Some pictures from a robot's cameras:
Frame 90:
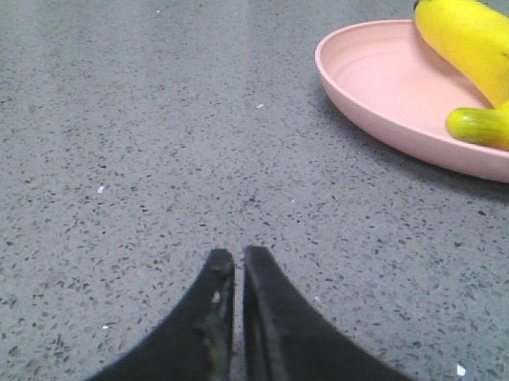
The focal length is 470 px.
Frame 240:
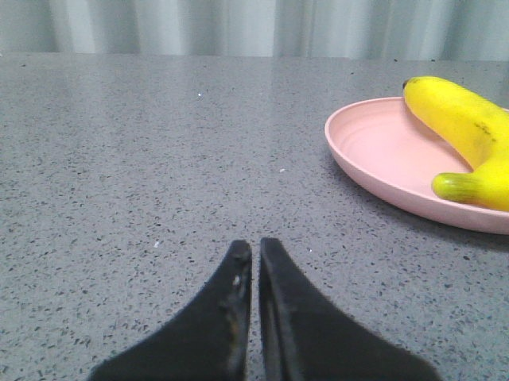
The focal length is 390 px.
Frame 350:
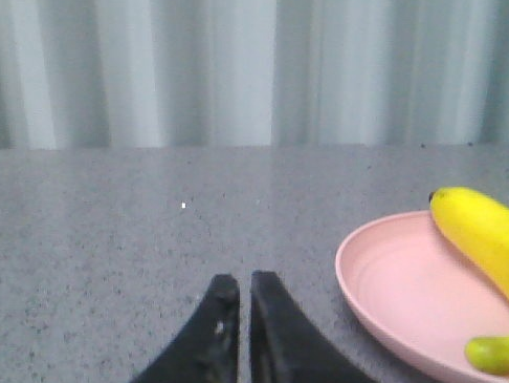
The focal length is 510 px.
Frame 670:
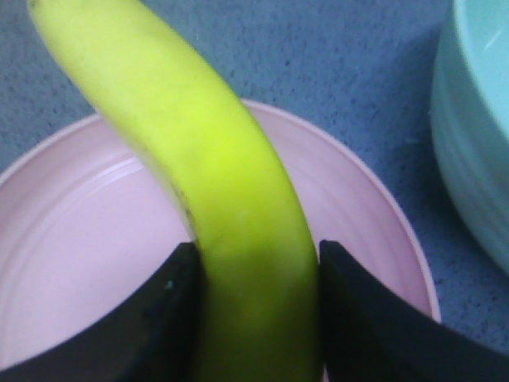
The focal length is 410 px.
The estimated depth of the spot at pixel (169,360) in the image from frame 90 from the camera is 6.5 centimetres.
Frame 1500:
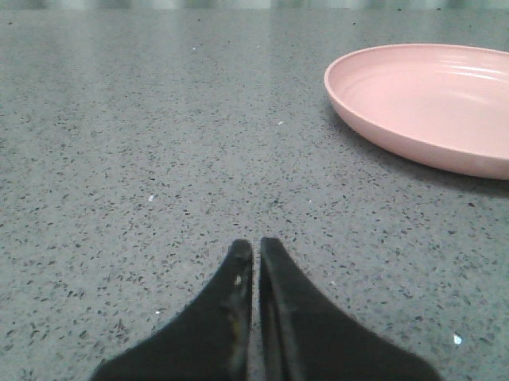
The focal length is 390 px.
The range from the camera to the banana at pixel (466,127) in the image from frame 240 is 29.6 centimetres.
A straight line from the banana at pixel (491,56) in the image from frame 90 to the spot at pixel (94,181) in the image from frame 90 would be 23.9 centimetres long.
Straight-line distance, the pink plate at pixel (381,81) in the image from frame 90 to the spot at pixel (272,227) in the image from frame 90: 17.5 centimetres.
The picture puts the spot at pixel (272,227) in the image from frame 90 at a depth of 20.2 centimetres.
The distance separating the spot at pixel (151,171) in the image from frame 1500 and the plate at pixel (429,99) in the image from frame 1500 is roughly 23.1 centimetres.
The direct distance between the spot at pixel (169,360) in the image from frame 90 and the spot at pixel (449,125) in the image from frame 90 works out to 18.8 centimetres.
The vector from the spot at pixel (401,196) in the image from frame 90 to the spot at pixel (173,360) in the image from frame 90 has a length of 18.3 centimetres.
